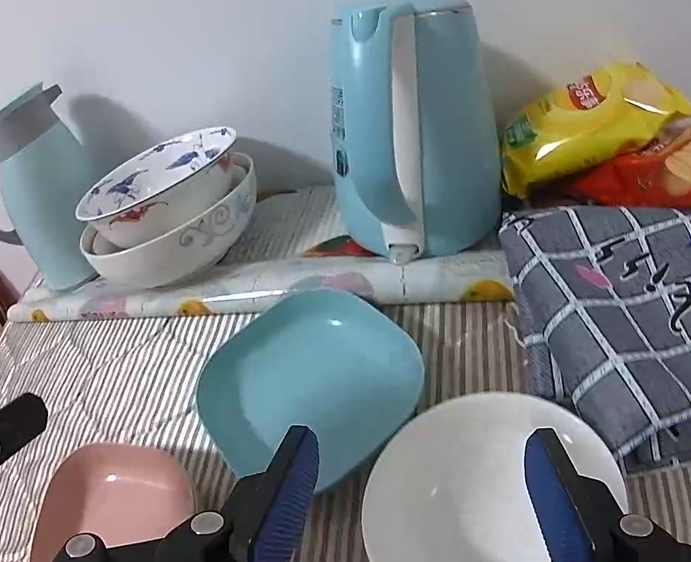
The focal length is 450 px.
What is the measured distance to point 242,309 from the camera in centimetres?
36.7

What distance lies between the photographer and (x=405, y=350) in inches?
11.11

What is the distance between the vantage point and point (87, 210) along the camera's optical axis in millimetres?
397

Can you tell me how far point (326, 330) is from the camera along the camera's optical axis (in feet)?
1.079

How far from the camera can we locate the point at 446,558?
0.187 meters

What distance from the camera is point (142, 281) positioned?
14.82 inches

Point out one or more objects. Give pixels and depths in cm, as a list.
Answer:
- round bowl (472, 525): 20.3 cm
- square plate (312, 378): 30.6 cm

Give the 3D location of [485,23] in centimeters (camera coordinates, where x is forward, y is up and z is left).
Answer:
(36.1, 24.8, -12.0)

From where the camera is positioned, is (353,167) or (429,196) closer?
(353,167)

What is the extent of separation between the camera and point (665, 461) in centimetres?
19.9

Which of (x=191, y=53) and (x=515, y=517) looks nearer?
(x=515, y=517)

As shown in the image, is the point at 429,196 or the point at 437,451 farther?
the point at 429,196

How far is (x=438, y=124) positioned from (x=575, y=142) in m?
0.122

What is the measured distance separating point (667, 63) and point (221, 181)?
1.499ft

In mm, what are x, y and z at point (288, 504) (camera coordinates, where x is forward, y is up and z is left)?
(90, -48, 14)

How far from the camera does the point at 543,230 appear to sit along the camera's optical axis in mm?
272

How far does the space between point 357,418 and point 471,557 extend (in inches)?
4.51

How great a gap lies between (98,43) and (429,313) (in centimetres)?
47.5
